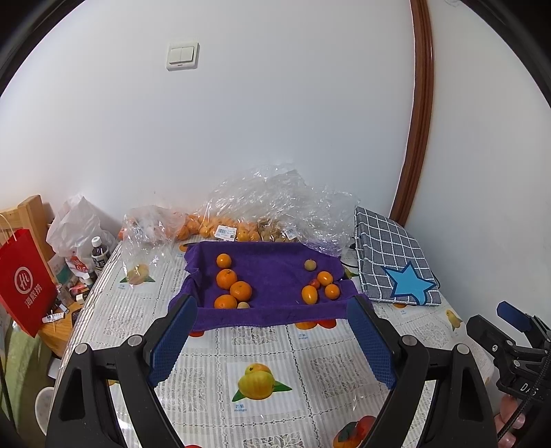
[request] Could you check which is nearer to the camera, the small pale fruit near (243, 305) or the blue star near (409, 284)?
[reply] The small pale fruit
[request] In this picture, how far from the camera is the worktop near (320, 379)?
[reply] ~10.7 inches
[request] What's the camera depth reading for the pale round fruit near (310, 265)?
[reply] ~19.2 inches
